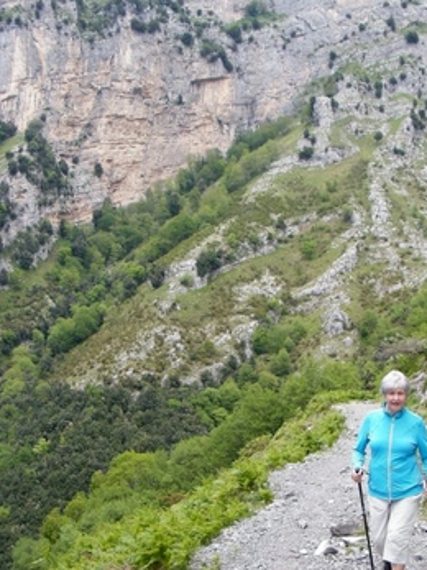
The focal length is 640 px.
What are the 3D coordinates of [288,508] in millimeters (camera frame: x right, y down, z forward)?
(1616, 4866, 13379)

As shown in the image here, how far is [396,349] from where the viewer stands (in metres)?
58.1

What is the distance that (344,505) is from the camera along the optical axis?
1325cm

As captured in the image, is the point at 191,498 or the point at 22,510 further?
the point at 22,510

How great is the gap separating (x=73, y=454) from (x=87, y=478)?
6.06 m

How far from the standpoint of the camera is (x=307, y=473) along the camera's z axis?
1754 centimetres

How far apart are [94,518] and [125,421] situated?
119ft

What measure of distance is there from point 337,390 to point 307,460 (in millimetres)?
26748

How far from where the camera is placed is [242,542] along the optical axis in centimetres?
1078

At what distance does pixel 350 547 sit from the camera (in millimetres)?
9713

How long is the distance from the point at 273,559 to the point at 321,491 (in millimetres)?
5505

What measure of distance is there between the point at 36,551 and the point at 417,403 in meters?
40.5

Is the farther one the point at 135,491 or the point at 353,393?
the point at 135,491

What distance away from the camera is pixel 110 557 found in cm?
1050

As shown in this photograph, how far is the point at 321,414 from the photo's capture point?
32.9 metres

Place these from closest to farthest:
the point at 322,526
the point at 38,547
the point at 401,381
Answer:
the point at 401,381, the point at 322,526, the point at 38,547

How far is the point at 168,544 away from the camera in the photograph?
974 centimetres

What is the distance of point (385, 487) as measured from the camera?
7.29m

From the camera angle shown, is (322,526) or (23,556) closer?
(322,526)

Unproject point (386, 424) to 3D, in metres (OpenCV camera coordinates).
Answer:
(2.10, 1.70, 7.49)

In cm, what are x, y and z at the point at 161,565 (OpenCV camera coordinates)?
(-80, 437, 962)

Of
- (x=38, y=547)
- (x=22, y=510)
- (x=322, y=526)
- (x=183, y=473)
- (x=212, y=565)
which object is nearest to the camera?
(x=212, y=565)

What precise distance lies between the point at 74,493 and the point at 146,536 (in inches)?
2456
